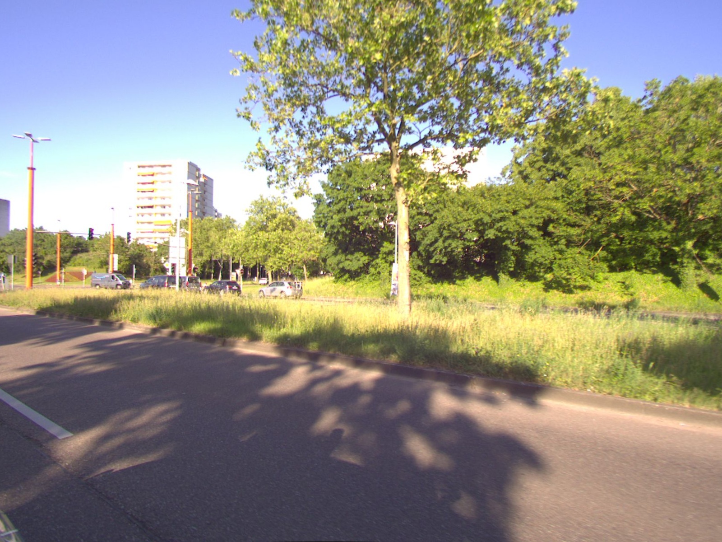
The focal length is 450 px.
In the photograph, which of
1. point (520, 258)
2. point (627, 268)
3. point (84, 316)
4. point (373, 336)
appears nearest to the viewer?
point (373, 336)

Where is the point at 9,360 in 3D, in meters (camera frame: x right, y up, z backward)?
(-6.12, -1.51, -7.44)

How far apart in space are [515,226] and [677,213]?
1035 centimetres

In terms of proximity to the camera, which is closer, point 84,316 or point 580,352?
point 580,352

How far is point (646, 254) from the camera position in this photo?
31.1 meters

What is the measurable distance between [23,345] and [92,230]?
38382 mm

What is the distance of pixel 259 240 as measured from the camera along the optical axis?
249 ft

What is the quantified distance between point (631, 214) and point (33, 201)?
150ft

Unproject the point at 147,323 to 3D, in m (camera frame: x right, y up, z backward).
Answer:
(-5.45, -1.29, -11.12)

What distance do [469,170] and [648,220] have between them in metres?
25.7

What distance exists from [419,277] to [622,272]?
15.4 m

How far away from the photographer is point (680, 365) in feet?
20.0

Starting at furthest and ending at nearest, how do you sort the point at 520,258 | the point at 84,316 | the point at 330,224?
the point at 330,224 → the point at 520,258 → the point at 84,316

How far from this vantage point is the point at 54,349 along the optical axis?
8.60 meters

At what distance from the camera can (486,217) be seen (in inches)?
1202

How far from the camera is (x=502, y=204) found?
99.8 feet

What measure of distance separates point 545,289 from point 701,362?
91.4 feet

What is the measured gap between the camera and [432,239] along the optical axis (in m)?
34.5

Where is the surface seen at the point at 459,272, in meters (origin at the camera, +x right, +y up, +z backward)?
(8.34, -0.13, -39.34)

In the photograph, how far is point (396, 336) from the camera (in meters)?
8.11

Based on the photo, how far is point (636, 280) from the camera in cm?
2967

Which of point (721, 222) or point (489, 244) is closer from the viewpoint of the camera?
point (721, 222)
